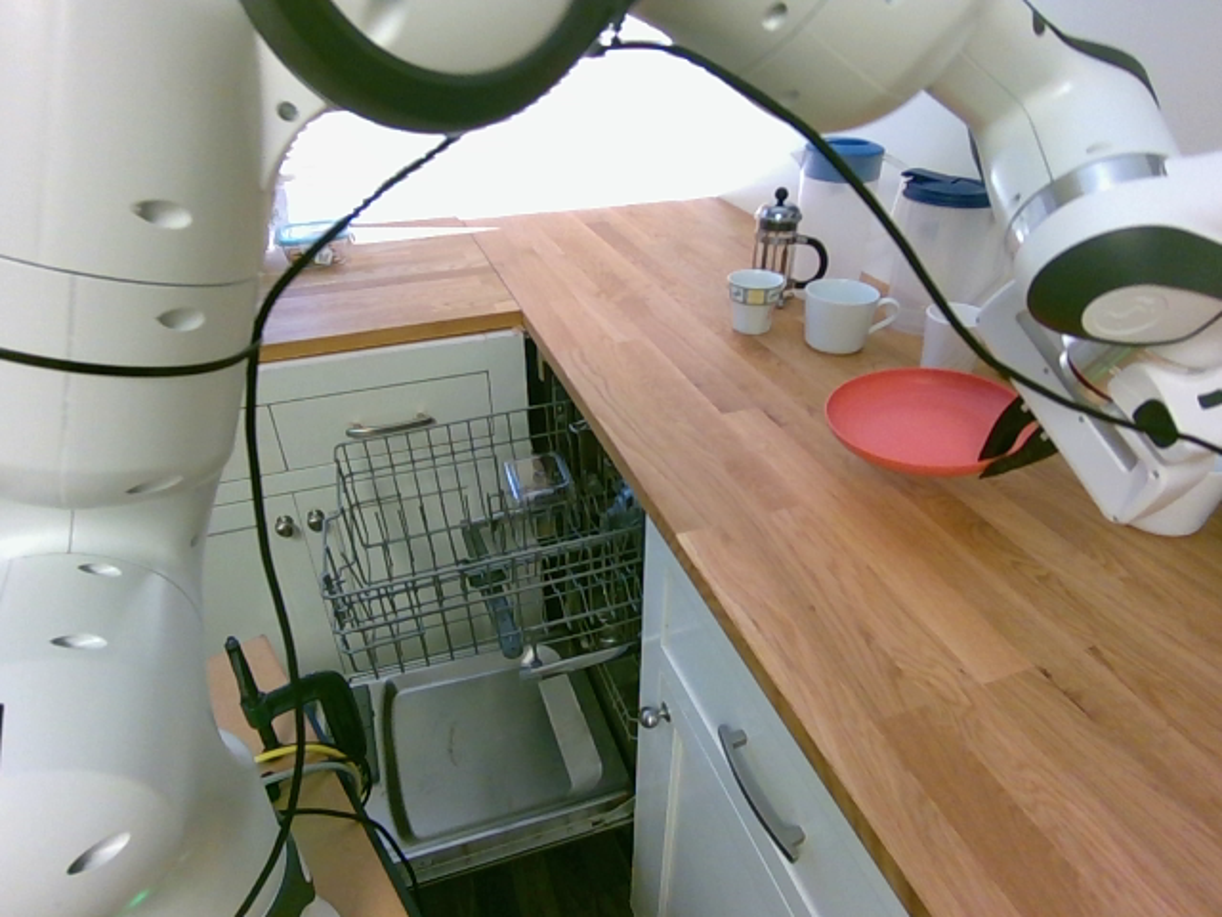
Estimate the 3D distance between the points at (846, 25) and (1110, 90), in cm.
25.1
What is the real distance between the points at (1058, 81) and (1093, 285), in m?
0.129
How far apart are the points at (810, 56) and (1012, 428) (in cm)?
44.0
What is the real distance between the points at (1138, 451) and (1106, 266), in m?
0.182
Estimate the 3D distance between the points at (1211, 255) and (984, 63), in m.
0.155
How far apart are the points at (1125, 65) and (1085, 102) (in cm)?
4.7
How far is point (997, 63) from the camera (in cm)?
41.0
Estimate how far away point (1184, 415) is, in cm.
46.3
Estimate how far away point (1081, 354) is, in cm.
50.0
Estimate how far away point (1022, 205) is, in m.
0.424
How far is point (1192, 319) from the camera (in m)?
0.405
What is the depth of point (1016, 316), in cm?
57.8
